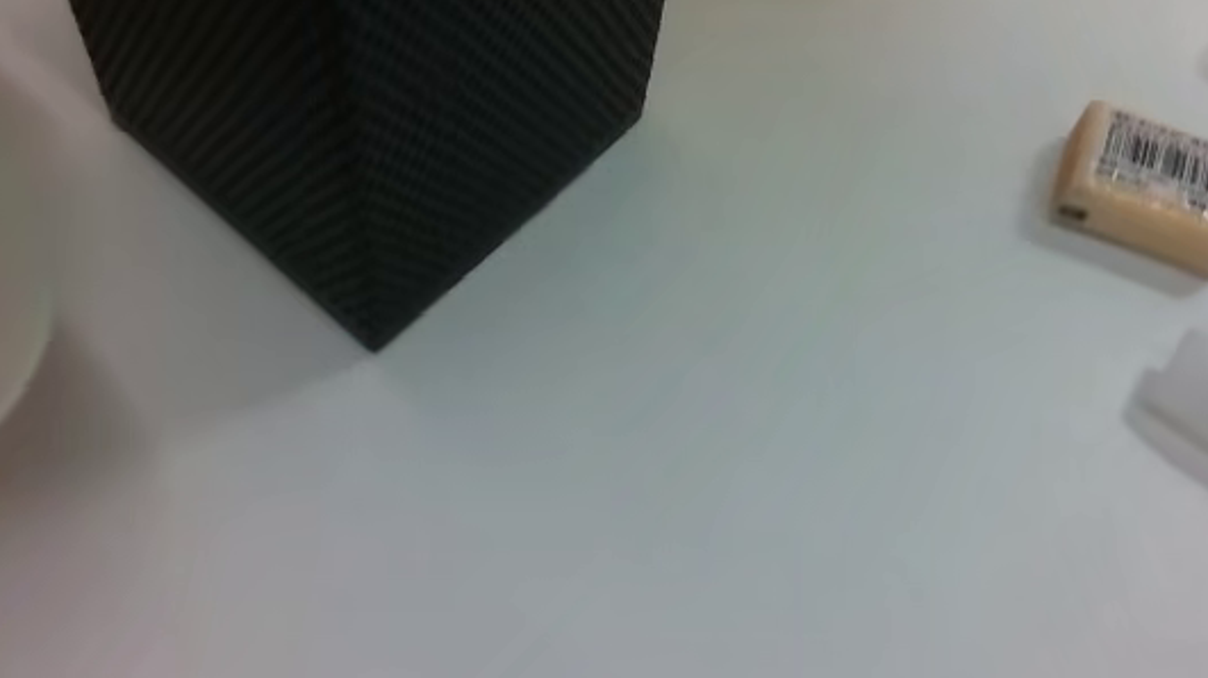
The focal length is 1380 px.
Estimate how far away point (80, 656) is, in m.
0.21
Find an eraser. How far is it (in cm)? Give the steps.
Pixel: (1163, 192)
Edge pixels: (1139, 248), (1177, 129)
Size in pixels = √((1177 − 1139)² + (248 − 129)²) = 125 px
True size ≈ 2.4 cm
Distance = focal length × true size / size in pixels = 1380 × 2.4 / 125 = 26.5 cm
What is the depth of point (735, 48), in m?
0.28
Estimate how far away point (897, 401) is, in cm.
24.0
